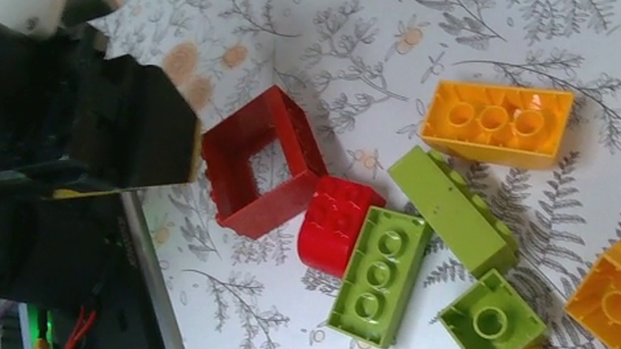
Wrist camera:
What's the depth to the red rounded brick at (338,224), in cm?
The z-distance from the camera to the red rounded brick at (338,224) is 26.0 centimetres.
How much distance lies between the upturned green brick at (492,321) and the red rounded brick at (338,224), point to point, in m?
A straight line from the upturned green brick at (492,321) to the red rounded brick at (338,224) would be 0.088 metres long.
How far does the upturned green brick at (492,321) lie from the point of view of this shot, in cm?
The camera sees the upturned green brick at (492,321) at a depth of 21.5 centimetres.
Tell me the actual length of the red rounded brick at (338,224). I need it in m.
Along its longest axis, the red rounded brick at (338,224) measures 0.048 metres.
